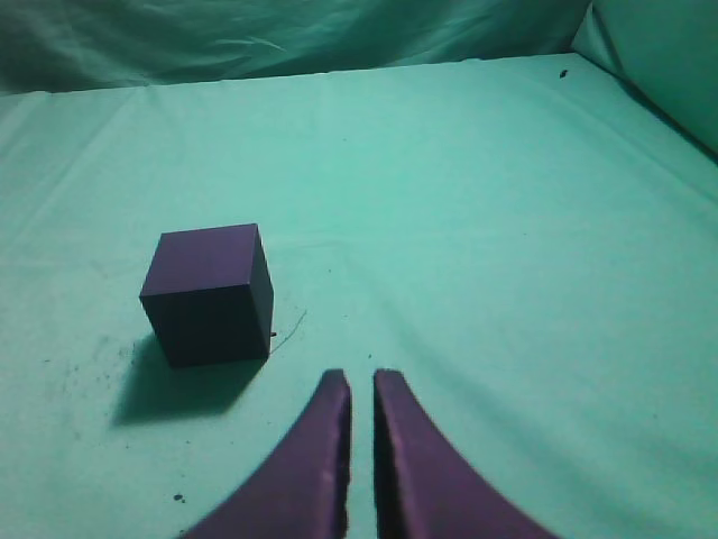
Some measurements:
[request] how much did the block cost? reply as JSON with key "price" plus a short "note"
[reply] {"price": null, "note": "can't tell the price from a photo"}
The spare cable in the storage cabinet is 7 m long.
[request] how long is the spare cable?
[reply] 7 m
[request] How far from the cube block at <210, 292> is the point at <405, 423>? Use mm.
[reply] 191 millimeters.
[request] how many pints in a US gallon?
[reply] 8 pints
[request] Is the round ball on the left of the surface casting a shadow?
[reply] It's not a ball but a cube-shaped block, and it does cast a shadow.
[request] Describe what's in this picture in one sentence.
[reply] A dark purple cube-shaped block sits on a pale green, lightly speckled surface, with the dark tips of a gripper at the bottom edge.
